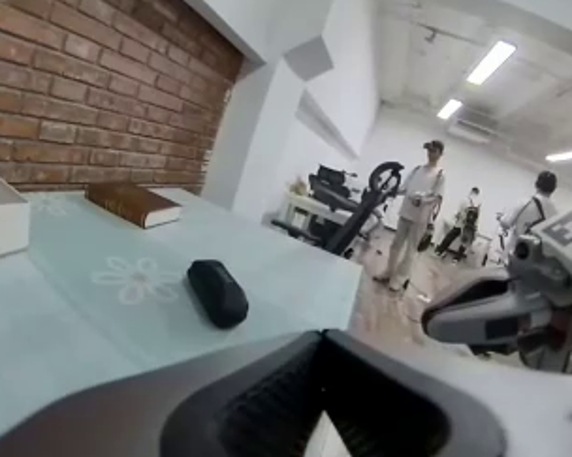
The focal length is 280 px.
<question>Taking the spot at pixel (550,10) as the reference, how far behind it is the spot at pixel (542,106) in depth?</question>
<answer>around 2.6 m</answer>
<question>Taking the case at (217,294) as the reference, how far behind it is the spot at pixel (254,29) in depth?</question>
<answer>around 0.6 m</answer>
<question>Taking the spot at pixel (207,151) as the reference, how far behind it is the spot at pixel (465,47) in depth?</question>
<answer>around 1.6 m</answer>
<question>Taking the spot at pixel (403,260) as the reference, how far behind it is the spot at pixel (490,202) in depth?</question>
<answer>around 1.9 m</answer>
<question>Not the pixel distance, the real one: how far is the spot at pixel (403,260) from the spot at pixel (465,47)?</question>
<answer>around 3.1 m</answer>
